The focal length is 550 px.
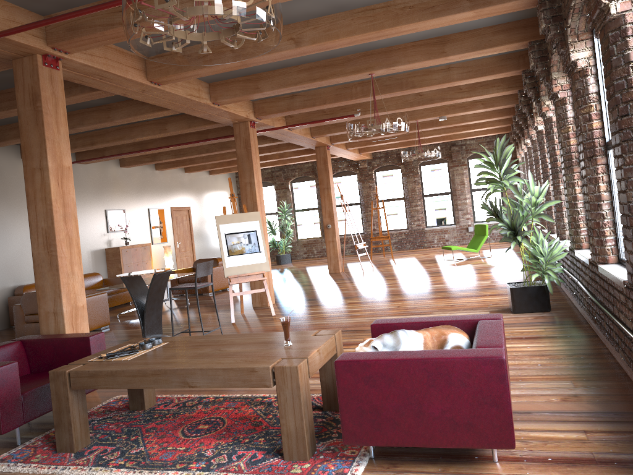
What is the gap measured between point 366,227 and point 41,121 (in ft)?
45.1

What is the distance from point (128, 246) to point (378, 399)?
35.9 ft

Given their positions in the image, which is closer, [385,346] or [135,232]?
[385,346]

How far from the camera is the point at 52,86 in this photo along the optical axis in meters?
5.00

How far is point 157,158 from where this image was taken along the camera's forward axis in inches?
512

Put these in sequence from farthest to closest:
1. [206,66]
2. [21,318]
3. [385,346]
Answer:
[21,318]
[206,66]
[385,346]

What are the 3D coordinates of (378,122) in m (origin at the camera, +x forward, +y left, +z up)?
(6.64, -0.75, 1.09)

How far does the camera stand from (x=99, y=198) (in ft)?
41.1

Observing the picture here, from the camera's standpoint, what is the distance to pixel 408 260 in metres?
14.6

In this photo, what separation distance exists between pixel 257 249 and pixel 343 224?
1019 centimetres

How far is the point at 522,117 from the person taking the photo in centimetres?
1050

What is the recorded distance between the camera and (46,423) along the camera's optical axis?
4256mm

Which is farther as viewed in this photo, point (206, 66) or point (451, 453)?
point (206, 66)

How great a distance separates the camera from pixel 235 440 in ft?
11.3

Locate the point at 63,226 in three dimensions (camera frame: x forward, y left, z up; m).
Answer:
(4.95, 2.28, -0.13)

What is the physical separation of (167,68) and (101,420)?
148 inches

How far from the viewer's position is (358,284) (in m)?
10.6

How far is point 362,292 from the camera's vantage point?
31.0 feet

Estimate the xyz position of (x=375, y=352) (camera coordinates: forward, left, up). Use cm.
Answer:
(297, -32, -76)

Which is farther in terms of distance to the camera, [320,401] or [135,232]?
[135,232]

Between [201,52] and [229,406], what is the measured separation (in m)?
2.56

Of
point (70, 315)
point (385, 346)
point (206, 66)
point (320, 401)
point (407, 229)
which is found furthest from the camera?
point (407, 229)

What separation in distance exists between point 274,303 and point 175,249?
6.79 metres
